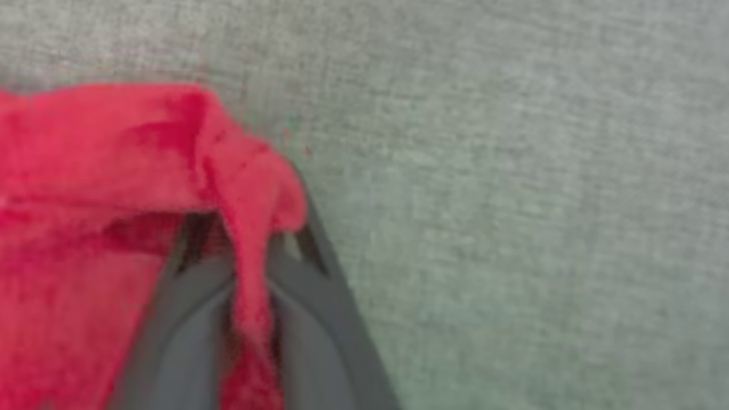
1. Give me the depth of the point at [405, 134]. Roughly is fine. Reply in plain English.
From the lens, the point at [405, 134] is about 4 in away.
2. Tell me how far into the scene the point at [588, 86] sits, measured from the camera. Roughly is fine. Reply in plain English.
In this image, the depth of the point at [588, 86] is roughly 5 in.
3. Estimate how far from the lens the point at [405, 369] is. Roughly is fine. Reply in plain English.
The point at [405, 369] sits 4 in from the camera.
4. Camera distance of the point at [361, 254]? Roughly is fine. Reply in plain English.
The distance from the camera to the point at [361, 254] comes out to 4 in.
